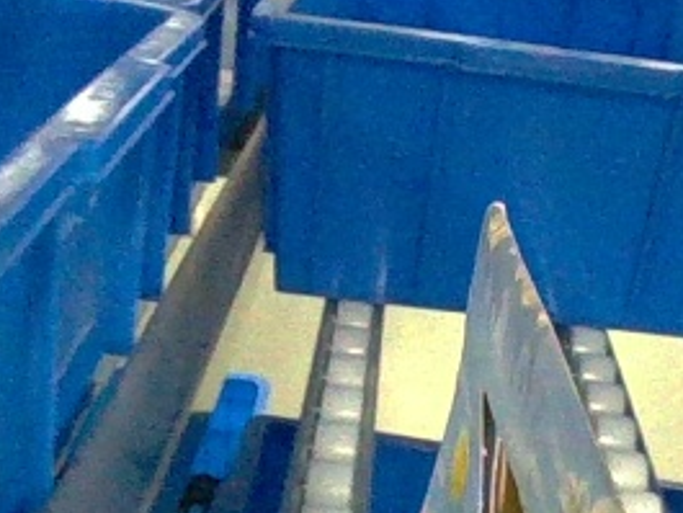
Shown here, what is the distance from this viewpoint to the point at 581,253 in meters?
0.663

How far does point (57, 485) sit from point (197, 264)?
24.3 centimetres

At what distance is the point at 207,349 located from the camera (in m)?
0.574

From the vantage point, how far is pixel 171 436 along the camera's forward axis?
1.593 feet

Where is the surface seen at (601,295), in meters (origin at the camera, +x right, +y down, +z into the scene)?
(0.172, 0.025, 0.677)

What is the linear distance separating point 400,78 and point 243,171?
20.7 centimetres

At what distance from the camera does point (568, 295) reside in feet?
2.211

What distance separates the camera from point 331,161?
0.649m

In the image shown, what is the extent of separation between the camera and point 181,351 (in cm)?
56.5

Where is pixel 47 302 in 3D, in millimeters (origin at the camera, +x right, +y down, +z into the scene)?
(-103, 18, 383)

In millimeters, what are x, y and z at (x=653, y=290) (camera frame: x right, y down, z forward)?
(206, 21, 675)

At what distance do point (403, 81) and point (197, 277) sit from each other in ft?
0.556

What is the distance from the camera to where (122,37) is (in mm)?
586

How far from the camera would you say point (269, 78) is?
0.635 m

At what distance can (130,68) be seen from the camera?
19.24 inches

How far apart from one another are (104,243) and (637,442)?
303 millimetres

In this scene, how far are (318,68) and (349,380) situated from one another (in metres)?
0.180
